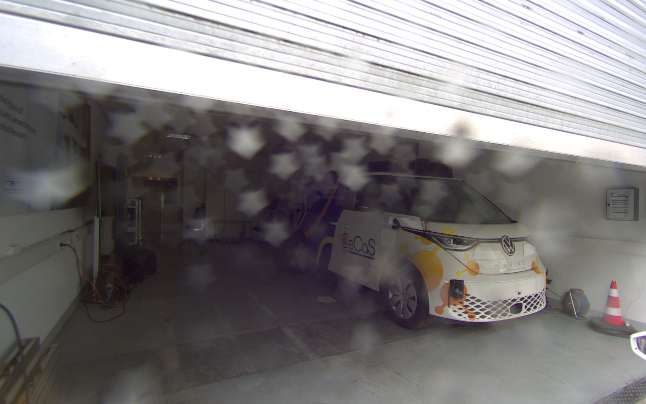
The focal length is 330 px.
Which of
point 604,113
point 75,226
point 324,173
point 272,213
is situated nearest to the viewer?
point 324,173

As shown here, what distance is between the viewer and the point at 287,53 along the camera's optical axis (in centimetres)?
109

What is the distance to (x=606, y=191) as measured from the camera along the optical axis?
416 cm

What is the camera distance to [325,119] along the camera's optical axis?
1.09 meters

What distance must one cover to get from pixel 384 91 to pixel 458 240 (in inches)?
110

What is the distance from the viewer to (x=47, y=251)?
3017 millimetres

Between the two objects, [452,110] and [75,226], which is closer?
[452,110]

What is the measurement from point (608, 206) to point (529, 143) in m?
3.79

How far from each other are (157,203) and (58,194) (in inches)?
441

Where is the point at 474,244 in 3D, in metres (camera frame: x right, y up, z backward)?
(1.61, -0.42, -3.57)

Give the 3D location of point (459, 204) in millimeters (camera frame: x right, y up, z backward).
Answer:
(1638, -3, -4062)

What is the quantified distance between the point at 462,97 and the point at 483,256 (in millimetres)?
2606

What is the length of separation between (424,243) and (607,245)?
2.56m

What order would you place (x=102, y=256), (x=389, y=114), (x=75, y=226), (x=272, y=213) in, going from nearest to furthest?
(x=389, y=114) → (x=75, y=226) → (x=102, y=256) → (x=272, y=213)

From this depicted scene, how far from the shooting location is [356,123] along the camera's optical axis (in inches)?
48.2

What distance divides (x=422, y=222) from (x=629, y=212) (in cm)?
264

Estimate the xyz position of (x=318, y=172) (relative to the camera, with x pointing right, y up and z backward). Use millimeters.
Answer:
(-21, 99, -1065)

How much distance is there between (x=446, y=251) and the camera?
11.5 ft

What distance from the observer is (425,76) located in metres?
1.25

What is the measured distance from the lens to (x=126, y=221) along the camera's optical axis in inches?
351

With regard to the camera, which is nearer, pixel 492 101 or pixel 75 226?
pixel 492 101

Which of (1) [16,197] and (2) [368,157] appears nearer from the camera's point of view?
(2) [368,157]

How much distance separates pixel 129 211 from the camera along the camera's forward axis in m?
8.91
